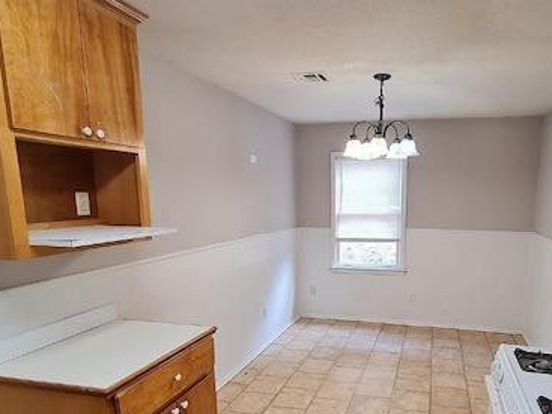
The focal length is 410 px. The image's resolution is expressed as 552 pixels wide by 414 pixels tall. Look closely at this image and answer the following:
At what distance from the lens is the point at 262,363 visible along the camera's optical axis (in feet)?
12.1

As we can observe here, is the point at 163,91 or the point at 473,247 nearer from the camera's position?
the point at 163,91

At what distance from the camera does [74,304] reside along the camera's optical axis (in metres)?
2.11

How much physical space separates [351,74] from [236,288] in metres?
1.96

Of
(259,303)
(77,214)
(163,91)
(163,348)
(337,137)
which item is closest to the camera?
(163,348)

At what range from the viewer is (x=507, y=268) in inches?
162

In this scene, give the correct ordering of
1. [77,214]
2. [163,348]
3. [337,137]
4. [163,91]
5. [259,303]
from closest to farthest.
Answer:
[163,348] < [77,214] < [163,91] < [259,303] < [337,137]

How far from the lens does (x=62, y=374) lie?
5.39 ft

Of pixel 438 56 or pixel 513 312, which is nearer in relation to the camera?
pixel 438 56

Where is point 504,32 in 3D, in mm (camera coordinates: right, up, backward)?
(1156, 873, -1993)

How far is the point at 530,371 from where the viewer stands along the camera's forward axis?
141cm

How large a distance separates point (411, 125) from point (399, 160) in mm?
396

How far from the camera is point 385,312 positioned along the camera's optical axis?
4.68 m

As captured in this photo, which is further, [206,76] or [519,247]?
[519,247]

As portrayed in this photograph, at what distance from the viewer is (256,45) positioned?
2.44 metres

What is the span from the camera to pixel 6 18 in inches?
62.8

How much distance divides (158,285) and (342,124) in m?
2.96

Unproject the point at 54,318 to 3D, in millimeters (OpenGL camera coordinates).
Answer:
(-971, -523, -2011)

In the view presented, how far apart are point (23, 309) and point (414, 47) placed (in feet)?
7.46

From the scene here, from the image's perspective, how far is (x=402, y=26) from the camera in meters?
2.02

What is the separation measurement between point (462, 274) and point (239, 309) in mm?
2551

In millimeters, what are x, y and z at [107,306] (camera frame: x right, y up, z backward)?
(-856, -540, -2288)

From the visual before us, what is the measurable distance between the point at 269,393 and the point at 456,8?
111 inches
